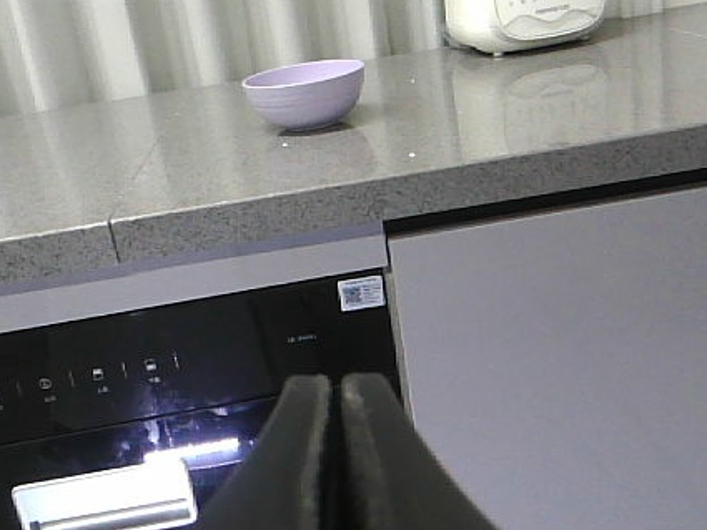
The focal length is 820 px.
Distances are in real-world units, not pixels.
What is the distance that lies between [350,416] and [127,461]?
74.6 centimetres

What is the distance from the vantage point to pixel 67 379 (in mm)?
761

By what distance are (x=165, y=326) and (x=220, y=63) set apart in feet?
2.182

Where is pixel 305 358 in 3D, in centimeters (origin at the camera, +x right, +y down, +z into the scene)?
(-4.4, 8.7, 77.5)

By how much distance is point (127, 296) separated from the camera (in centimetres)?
73.1

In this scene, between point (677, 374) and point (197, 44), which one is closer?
point (677, 374)

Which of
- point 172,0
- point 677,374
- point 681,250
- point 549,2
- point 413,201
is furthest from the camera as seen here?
point 172,0

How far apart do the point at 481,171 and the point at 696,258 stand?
0.727 ft

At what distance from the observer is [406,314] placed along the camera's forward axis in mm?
762

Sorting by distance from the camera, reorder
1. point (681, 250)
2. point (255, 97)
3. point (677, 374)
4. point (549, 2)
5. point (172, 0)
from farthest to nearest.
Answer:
point (172, 0), point (549, 2), point (255, 97), point (677, 374), point (681, 250)

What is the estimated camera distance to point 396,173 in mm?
702

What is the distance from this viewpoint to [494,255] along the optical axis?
745mm

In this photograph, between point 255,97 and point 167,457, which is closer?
point 167,457

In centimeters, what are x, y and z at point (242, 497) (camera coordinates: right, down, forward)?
(-1.1, 2.3, 8.5)

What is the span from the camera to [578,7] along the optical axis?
3.578 feet

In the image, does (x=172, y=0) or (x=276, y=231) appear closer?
(x=276, y=231)

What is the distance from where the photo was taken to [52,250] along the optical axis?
0.693m

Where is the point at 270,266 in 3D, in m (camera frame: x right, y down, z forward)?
(-0.073, 0.002, 0.734)

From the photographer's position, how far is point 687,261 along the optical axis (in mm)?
764

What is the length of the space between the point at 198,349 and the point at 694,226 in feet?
1.499

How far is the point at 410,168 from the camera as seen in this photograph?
71.2 centimetres

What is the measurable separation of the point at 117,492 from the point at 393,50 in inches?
32.42

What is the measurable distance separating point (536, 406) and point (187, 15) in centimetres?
81.6
